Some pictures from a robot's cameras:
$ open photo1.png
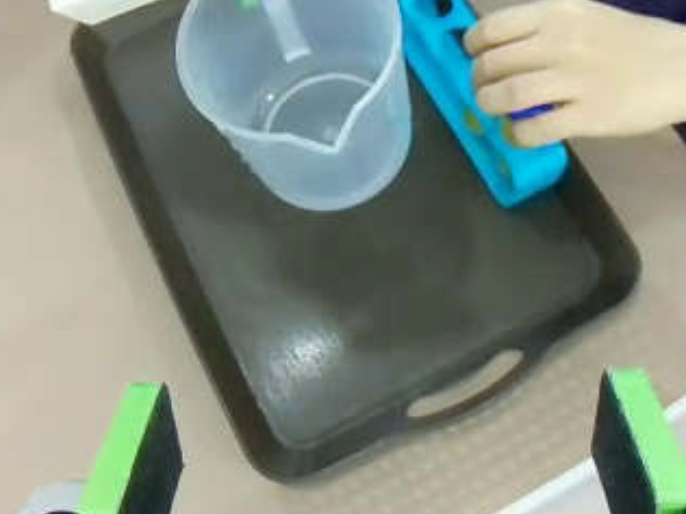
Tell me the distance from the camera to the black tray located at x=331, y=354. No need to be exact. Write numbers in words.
Twenty-one inches
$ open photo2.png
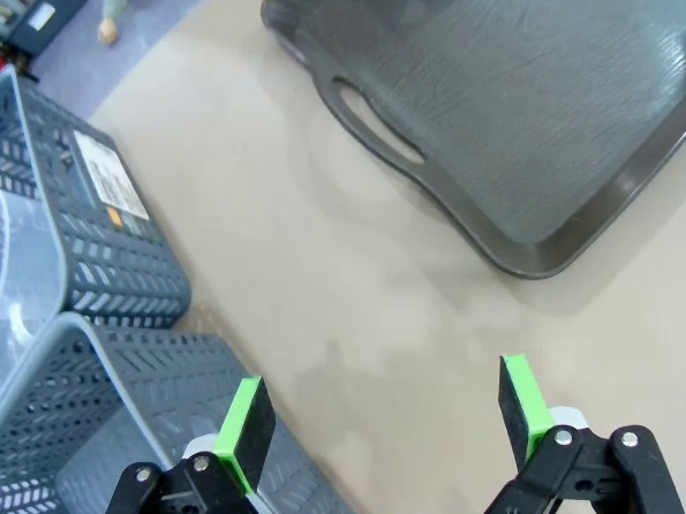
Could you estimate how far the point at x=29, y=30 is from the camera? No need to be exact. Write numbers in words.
Sixty-seven inches
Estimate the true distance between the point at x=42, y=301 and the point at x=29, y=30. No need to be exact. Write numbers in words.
One hundred three inches
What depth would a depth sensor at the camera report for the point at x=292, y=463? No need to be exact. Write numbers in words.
Nine inches
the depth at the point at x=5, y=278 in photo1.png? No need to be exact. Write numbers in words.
Twenty-two inches
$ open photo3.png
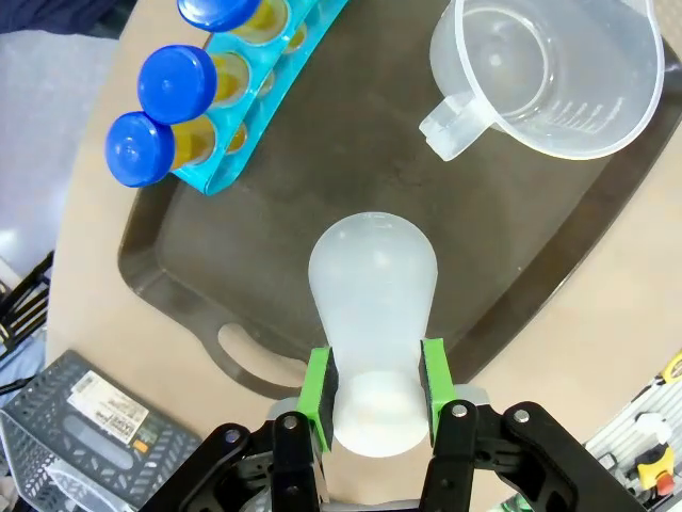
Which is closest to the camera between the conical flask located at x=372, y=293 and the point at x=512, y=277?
The conical flask located at x=372, y=293
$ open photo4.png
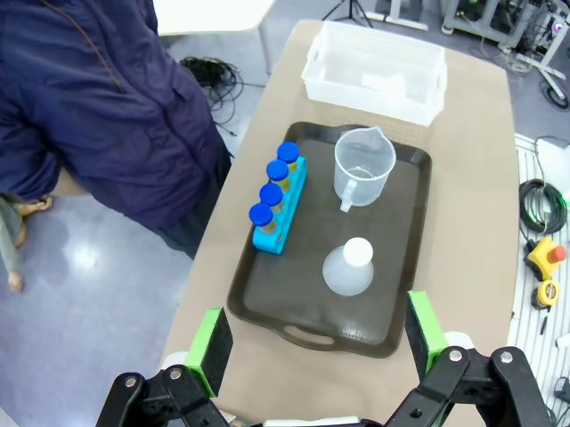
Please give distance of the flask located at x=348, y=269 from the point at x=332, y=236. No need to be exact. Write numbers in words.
Five inches
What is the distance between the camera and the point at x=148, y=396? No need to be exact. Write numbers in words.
Three inches
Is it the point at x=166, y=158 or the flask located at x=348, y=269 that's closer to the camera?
The flask located at x=348, y=269
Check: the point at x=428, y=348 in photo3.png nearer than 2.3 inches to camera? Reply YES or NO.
NO
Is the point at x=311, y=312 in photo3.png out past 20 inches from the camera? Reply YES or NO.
NO
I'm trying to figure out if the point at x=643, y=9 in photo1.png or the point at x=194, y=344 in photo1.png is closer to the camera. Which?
The point at x=194, y=344 in photo1.png
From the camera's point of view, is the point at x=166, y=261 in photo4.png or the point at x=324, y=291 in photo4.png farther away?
The point at x=166, y=261 in photo4.png
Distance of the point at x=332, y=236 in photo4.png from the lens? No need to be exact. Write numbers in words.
Twenty-two inches
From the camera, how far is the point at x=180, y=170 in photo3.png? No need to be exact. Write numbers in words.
Eight inches
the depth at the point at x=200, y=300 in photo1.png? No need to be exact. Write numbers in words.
Twenty-one inches
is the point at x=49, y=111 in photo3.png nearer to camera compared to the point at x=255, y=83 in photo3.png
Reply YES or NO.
NO
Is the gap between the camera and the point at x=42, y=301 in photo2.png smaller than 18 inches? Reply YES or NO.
YES
